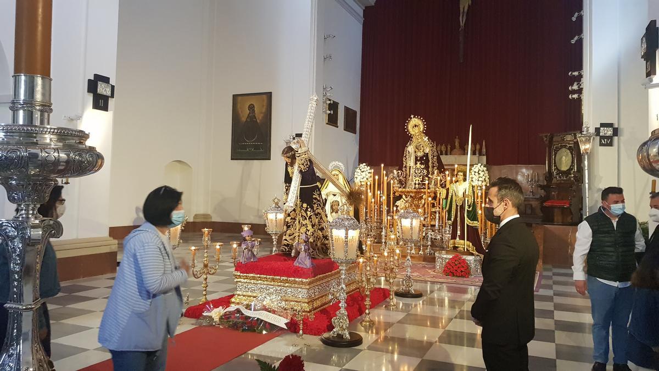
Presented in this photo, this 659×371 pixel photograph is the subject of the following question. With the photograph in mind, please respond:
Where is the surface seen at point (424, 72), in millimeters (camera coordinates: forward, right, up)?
(17000, 3322, 3925)

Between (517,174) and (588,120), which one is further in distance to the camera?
(517,174)

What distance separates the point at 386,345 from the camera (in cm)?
498

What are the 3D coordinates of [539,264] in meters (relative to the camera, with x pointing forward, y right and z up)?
(10.09, 4.35, -1.62)

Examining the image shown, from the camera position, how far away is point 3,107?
26.2 ft

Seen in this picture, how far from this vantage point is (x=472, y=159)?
15.1 m

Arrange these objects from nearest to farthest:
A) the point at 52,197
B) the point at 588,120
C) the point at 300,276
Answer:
the point at 52,197 → the point at 300,276 → the point at 588,120

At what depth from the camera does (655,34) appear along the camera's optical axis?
8.13 metres

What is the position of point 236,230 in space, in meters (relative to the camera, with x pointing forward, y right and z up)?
(15.55, -2.97, -1.42)

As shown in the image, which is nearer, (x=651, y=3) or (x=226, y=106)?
(x=651, y=3)

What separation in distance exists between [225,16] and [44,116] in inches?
565

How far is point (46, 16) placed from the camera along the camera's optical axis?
237cm

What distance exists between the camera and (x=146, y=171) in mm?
13781

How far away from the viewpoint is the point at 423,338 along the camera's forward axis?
5258 millimetres

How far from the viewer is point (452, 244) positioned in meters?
10.4

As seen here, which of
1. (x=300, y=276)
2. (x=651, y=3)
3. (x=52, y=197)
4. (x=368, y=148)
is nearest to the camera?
(x=52, y=197)

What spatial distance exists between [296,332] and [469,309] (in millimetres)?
2589

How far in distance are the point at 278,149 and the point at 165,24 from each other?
191 inches

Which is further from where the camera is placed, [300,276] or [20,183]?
[300,276]

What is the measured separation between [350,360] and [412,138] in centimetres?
1140

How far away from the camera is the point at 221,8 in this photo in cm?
1584

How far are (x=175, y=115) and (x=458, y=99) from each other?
9194 mm

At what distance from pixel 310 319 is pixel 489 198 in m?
3.04
